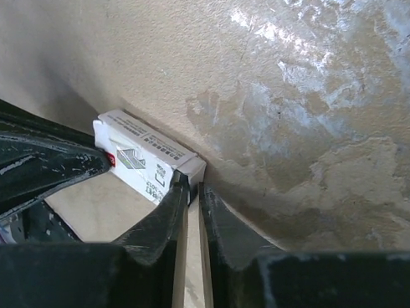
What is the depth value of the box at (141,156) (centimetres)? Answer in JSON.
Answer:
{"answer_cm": 15.4}
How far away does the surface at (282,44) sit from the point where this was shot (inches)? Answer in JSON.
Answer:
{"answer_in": 4.3}
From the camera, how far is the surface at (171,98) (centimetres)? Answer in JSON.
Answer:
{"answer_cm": 15.1}
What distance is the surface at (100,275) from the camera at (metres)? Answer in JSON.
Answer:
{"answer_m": 0.038}
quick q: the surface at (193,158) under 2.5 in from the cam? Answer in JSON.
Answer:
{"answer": false}
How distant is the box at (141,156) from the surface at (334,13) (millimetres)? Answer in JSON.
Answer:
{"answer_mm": 99}
